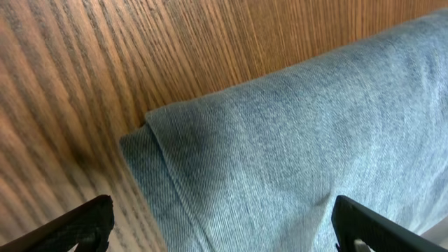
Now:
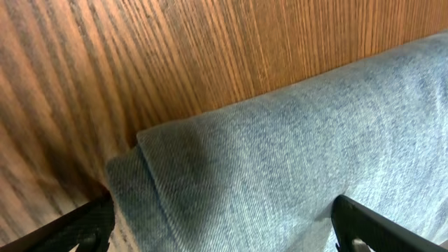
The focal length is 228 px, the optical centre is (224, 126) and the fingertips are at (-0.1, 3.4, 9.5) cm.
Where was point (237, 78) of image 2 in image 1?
[234, 64]
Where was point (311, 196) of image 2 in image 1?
[306, 167]
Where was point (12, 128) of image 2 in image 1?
[36, 112]
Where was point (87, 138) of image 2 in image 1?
[100, 121]
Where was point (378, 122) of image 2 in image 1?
[365, 98]
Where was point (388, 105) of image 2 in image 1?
[373, 82]
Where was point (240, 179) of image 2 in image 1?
[238, 149]
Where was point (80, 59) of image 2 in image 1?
[92, 49]
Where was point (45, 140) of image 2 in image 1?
[64, 123]
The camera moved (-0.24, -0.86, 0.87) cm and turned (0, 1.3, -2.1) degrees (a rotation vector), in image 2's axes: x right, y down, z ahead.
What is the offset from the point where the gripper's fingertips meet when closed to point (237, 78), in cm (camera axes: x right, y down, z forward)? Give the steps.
Match in image 1: (234, 64)
Lens distortion: small
Corrected for the turn = (234, 64) rotated by (0, -1.3, 2.1) degrees = (231, 64)
Shift in y = 64 - 78 = -14 px
Pixels from centre = 64 - 126 = -62 px
Depth = (focal length * move down - pixels from centre * move ahead) / shift = (228 * (-0.86) - (-62) * 0.87) / (-14) = (-196.08 - (-53.94)) / (-14) = -142.14 / (-14) = 10.2 cm
Right of the camera = (x - centre x) * depth / focal length = (237 - 224) * 10.2 / 228 = 0.6 cm
Down from the camera = (y - centre y) * depth / focal length = (78 - 126) * 10.2 / 228 = -2.1 cm
Offset = (right, down, depth) - fingertips = (0.6, -2.1, 10.2) - (-0.1, 3.4, 9.5) = (0.7, -5.5, 0.7) cm
Between the fingers? no
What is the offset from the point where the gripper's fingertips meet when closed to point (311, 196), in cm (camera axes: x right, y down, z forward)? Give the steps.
Match in image 1: (306, 167)
Lens distortion: small
Corrected for the turn = (306, 167) rotated by (0, -1.3, 2.1) degrees = (299, 170)
Shift in y = 170 - 196 = -26 px
Pixels from centre = 170 - 126 = 44 px
Depth = (focal length * move down - pixels from centre * move ahead) / shift = (228 * (-0.86) - 44 * 0.87) / (-26) = (-196.08 - 38.28) / (-26) = -234.36 / (-26) = 9.0 cm
Right of the camera = (x - centre x) * depth / focal length = (311 - 224) * 9.0 / 228 = 3.4 cm
Down from the camera = (y - centre y) * depth / focal length = (196 - 126) * 9.0 / 228 = 2.8 cm
Offset = (right, down, depth) - fingertips = (3.4, 2.8, 9.0) - (-0.1, 3.4, 9.5) = (3.5, -0.6, -0.5) cm
Between the fingers? maybe
